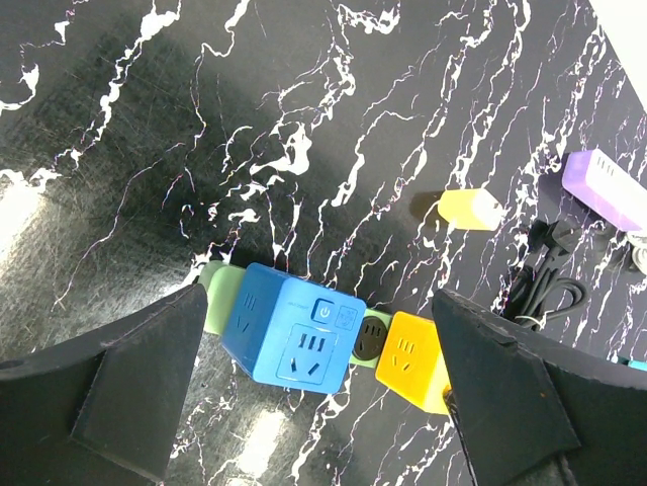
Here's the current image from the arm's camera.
From the wrist camera's view, on which side of the gripper, left or right, could another object sit without sharing the green power strip's side?
[1] right
[2] left
=> 1
To put a marker next to the green power strip on the side farthest from the yellow socket cube located at (411, 369), should it go on the right or left of the green power strip in the photo?
[1] right
[2] left
=> 2
Suppose the blue cube located at (293, 328) gets towed away from the yellow socket cube located at (411, 369). Which side of the blue cube located at (293, 328) is at the front, right or left?
[1] right
[2] left
=> 2
With y measured upward from the image's bottom edge, which of the yellow socket cube located at (411, 369) or the green power strip comes first when sorting by y ascending?
[1] the yellow socket cube
[2] the green power strip
=> 1
If detections are sorted by top-left-origin y in ascending order, which comes first, the yellow socket cube located at (411, 369) or the green power strip?
[1] the green power strip
[2] the yellow socket cube
=> 1
